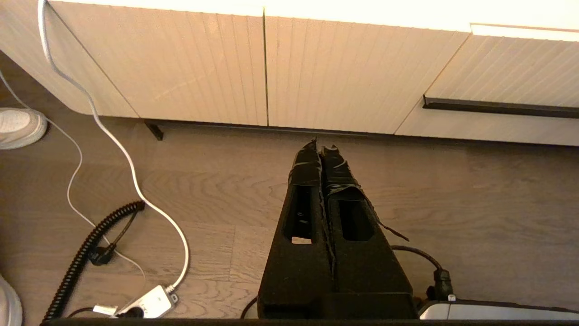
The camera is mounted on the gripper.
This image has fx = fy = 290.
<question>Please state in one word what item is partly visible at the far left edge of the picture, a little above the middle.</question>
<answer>Shoe</answer>
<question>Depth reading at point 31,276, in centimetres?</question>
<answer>~67.7 centimeters</answer>
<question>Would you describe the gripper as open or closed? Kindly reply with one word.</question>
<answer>Closed</answer>
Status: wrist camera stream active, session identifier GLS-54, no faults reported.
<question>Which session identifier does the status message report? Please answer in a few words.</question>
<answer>GLS-54</answer>
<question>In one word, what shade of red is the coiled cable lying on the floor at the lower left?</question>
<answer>Black</answer>
